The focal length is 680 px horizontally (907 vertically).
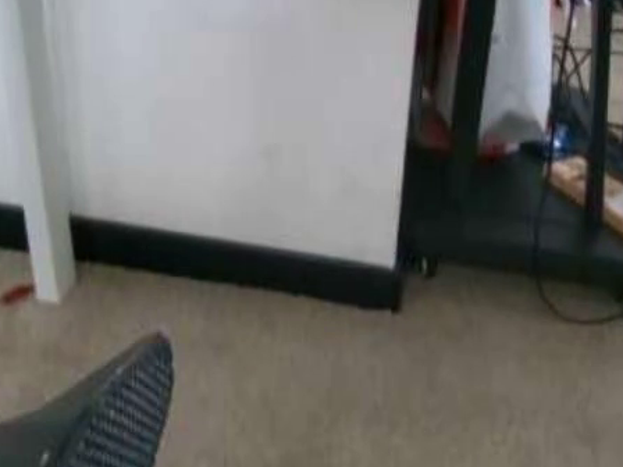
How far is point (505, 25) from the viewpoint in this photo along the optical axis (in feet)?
3.232

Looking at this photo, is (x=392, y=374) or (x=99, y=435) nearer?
(x=99, y=435)

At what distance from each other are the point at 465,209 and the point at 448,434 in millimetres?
318

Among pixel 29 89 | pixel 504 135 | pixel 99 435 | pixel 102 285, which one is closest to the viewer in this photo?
pixel 99 435

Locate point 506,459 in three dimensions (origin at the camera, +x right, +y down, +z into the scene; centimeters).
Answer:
(21.6, 18.8, 72.5)

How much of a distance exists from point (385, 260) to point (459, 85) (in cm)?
21.0

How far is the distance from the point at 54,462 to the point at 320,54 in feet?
2.493

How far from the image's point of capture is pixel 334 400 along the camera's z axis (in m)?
0.781

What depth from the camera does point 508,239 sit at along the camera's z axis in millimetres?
932

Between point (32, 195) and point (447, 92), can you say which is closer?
point (32, 195)

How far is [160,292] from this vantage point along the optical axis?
0.915 metres

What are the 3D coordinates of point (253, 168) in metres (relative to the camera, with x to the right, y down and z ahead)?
(-0.070, -0.060, 0.886)

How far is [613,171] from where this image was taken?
3.664ft

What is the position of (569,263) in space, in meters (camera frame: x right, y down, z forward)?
(0.365, 0.032, 0.925)

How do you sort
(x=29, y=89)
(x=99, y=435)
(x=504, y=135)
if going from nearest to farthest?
(x=99, y=435) < (x=29, y=89) < (x=504, y=135)

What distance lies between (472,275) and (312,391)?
0.332 m

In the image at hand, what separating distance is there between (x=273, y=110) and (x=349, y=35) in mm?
119

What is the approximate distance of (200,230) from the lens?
0.925 meters

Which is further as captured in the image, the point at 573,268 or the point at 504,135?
the point at 504,135

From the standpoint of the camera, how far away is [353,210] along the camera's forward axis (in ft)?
2.910

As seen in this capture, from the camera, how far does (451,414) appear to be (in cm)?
77.1

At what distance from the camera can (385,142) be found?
85.0 cm

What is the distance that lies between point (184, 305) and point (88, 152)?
19.0 centimetres
